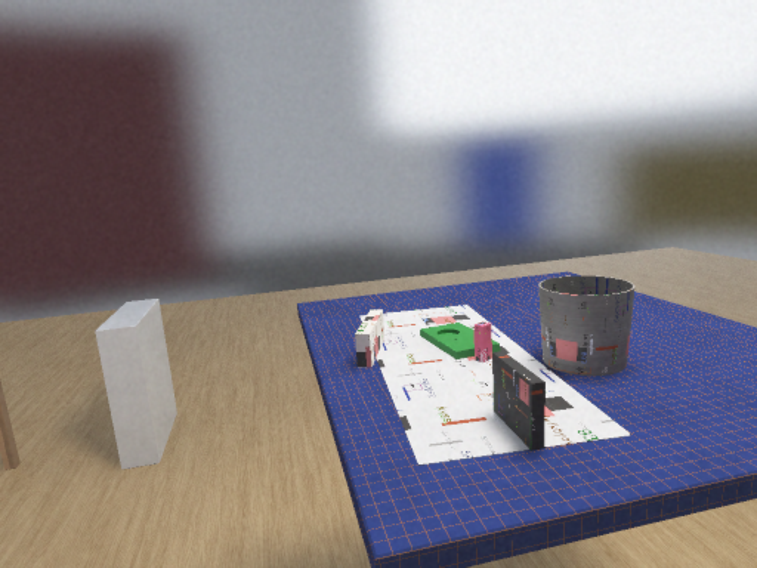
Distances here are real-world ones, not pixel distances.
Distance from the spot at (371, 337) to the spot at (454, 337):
14 centimetres
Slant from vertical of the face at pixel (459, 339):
85 degrees
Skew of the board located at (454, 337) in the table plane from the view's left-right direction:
70 degrees
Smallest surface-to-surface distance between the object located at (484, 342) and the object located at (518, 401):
15 centimetres
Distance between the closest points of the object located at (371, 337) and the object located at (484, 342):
15 centimetres
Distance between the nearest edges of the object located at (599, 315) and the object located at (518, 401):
14 centimetres
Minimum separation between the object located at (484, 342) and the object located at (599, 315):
7 centimetres
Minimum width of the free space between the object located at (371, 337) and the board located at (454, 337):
6 centimetres
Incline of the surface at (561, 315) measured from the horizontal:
87 degrees
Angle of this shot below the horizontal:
12 degrees
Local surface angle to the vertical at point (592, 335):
3 degrees
